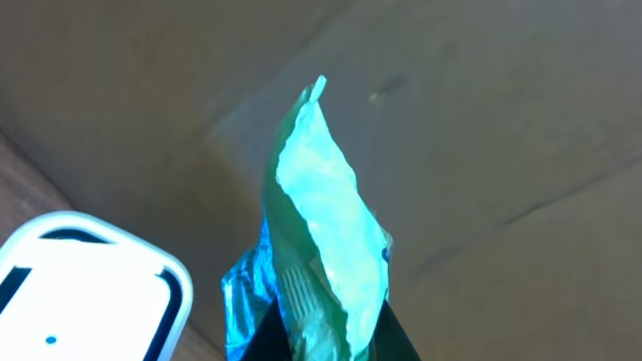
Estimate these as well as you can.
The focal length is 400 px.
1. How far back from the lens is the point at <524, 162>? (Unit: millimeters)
I'd say 194mm.
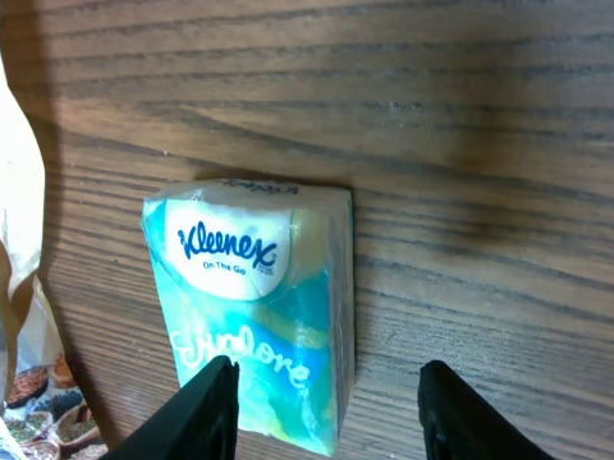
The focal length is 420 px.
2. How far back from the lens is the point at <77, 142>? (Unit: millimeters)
I'd say 144mm.
